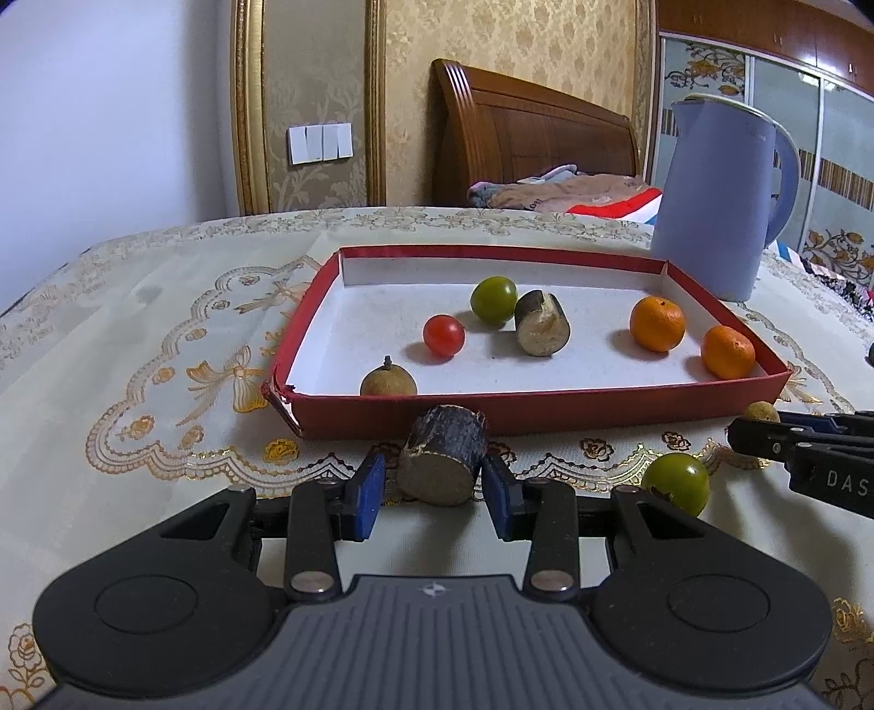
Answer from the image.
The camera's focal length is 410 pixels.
Pushing the green fruit at x=678, y=479 to the red tray at x=365, y=306 moves it, in depth from the camera, farther
Camera depth of the brown fruit at x=389, y=380 relative to the red tray at x=365, y=306: closer.
To sit at the horizontal centre of the frame, the green fruit at x=678, y=479 should move left.
Horizontally in the image, the green fruit at x=678, y=479 is, relative to the cherry tomato at x=441, y=333, to the right.
Toward the green fruit at x=678, y=479, the red tray at x=365, y=306 must move in the image in this vertical direction: down.
The photo shows the green fruit at x=678, y=479, relative to the red tray at x=365, y=306, on the right.
